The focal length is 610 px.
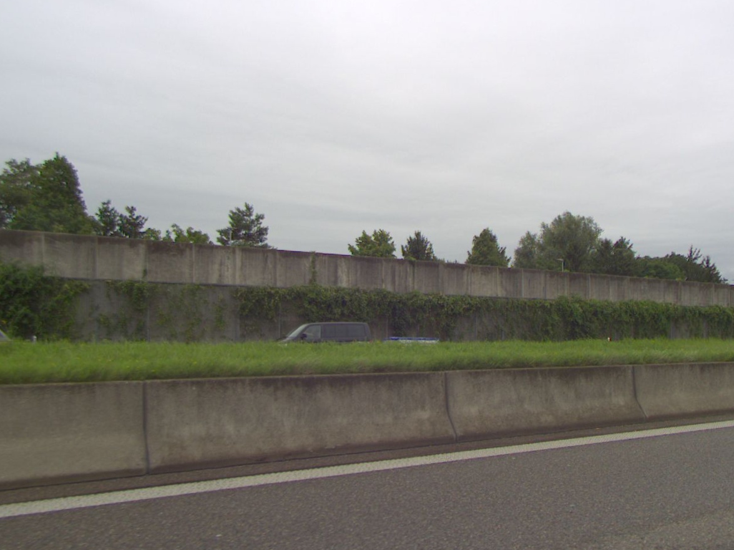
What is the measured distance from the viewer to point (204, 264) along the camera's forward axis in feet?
117

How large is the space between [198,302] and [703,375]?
2920 cm

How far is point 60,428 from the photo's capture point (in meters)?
5.36

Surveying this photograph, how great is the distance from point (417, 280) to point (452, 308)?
119 inches

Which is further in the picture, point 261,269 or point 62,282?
point 261,269

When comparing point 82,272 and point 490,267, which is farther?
point 490,267

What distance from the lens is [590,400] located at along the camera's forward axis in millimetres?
8637

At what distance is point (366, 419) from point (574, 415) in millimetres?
3269

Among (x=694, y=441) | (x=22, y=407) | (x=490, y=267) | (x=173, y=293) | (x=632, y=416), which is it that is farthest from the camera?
(x=490, y=267)

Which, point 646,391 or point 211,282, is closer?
point 646,391

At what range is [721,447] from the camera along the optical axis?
689 cm

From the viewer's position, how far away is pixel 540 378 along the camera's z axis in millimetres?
8287

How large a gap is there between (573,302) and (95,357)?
46.0 meters

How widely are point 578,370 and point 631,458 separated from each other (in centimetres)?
242

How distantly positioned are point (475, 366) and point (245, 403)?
9.93ft

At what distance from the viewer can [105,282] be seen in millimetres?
32483

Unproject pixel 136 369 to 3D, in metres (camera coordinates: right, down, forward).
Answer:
(-2.23, 0.88, 5.95)

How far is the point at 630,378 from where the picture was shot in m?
9.15

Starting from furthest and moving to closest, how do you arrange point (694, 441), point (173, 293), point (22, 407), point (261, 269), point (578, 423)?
point (261, 269)
point (173, 293)
point (578, 423)
point (694, 441)
point (22, 407)

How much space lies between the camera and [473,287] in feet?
148

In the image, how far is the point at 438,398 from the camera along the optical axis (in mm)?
7364

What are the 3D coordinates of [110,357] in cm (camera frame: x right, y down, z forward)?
(-287, 90, 689)

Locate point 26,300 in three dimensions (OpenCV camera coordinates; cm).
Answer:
(-1673, 123, 3055)
